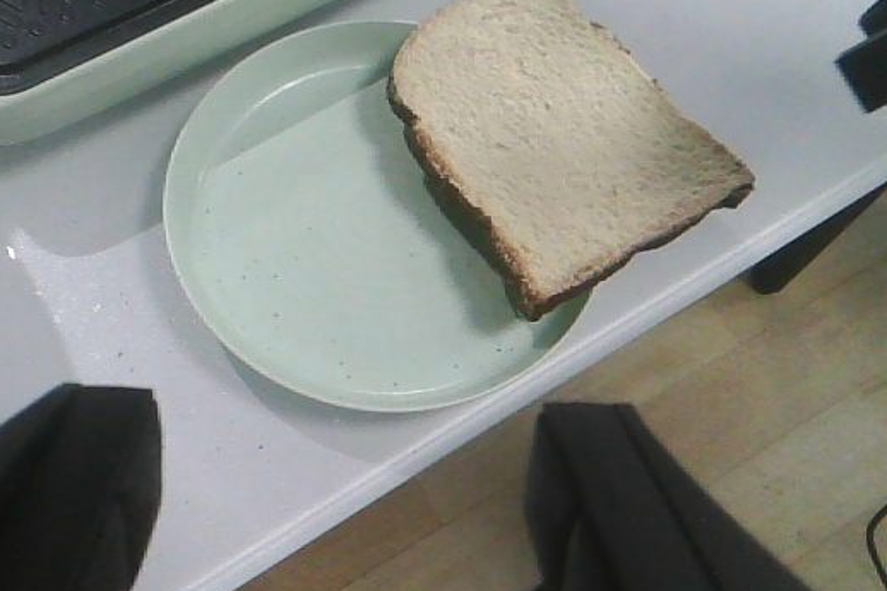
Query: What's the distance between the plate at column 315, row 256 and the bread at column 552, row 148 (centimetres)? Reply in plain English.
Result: The distance of the plate at column 315, row 256 from the bread at column 552, row 148 is about 10.7 centimetres.
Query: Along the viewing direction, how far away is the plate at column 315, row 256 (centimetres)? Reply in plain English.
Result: Looking through the camera, the plate at column 315, row 256 is about 35.4 centimetres away.
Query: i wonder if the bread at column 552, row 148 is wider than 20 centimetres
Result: No.
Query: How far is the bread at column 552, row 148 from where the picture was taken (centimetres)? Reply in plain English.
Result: Seen from the camera, the bread at column 552, row 148 lies at a depth of 34.5 centimetres.
